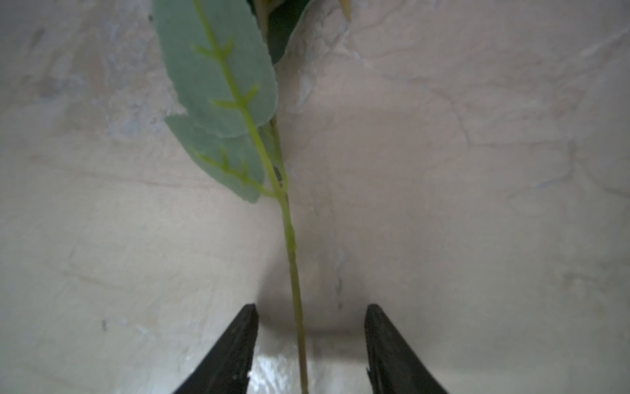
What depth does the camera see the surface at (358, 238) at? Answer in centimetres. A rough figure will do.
Roughly 10cm from the viewpoint.
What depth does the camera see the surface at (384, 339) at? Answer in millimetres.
I'd estimate 74mm.
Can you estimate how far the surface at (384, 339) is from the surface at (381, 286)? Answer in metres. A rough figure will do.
About 0.03m.
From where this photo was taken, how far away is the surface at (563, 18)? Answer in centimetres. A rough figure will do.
It's roughly 11cm from the lens.
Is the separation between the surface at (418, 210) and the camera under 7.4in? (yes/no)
yes
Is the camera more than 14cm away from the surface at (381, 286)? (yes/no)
no
